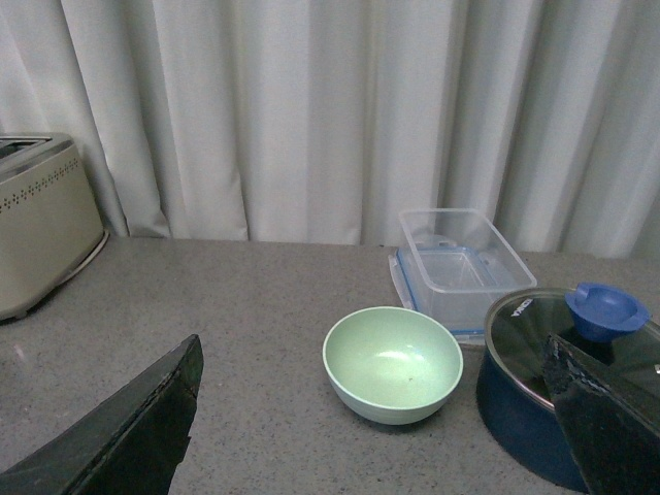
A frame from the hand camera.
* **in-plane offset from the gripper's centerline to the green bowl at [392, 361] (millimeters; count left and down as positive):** [-58, +253]
